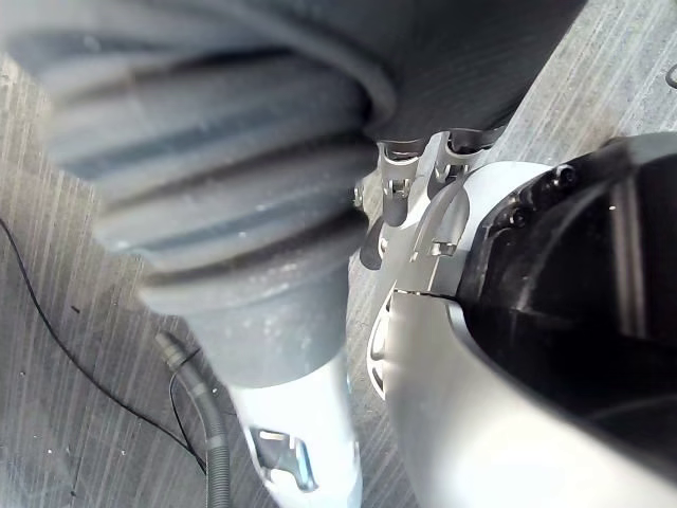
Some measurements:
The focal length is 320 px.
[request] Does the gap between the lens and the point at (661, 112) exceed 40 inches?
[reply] No.
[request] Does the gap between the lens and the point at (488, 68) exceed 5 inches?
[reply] No.
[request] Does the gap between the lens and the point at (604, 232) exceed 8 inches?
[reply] No.
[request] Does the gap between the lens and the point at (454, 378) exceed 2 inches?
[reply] Yes.
